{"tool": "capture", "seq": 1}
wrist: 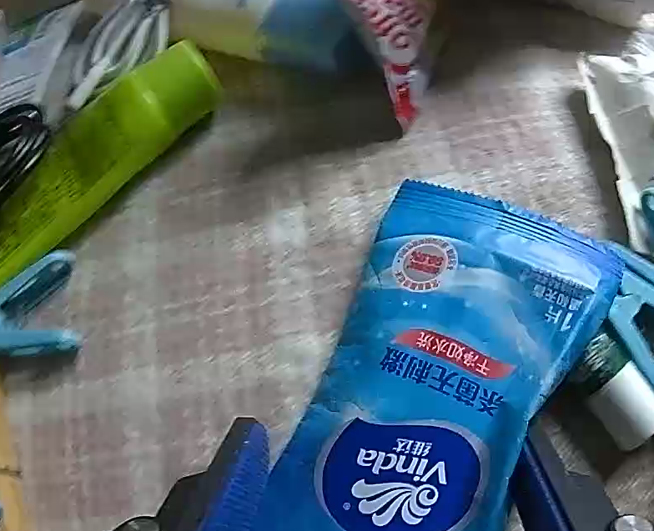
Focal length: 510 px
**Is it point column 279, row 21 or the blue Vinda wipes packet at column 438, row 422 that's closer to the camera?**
blue Vinda wipes packet at column 438, row 422

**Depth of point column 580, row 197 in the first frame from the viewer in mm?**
162

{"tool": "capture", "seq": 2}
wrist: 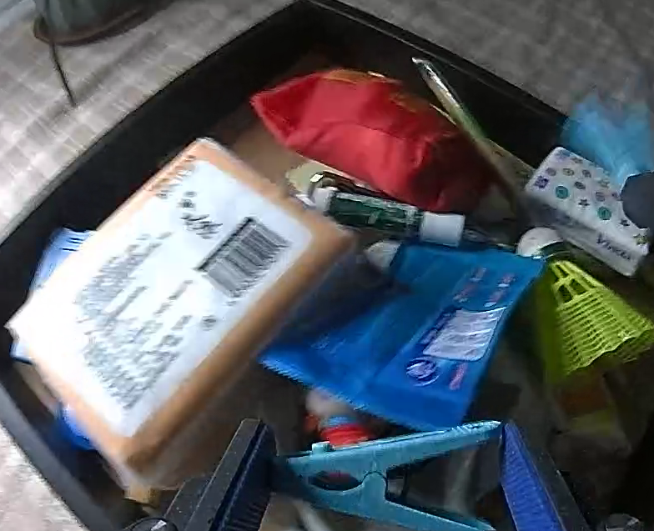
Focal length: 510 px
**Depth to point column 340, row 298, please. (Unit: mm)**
186

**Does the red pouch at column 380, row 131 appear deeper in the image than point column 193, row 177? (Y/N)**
Y

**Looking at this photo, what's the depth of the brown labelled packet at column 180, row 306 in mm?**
165

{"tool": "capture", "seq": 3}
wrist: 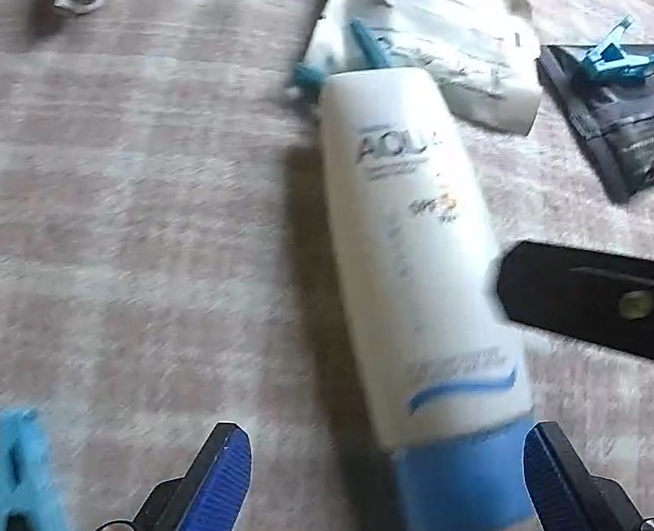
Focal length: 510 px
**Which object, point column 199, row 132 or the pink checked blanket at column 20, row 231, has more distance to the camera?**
point column 199, row 132

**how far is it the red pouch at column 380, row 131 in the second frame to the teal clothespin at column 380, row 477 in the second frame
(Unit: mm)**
173

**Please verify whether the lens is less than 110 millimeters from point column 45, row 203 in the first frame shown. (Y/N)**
N

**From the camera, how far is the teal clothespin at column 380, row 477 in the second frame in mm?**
113

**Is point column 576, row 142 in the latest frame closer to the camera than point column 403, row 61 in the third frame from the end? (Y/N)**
N

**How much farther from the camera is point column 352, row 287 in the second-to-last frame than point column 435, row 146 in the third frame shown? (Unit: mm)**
49

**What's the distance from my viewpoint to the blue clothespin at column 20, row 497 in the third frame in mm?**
102

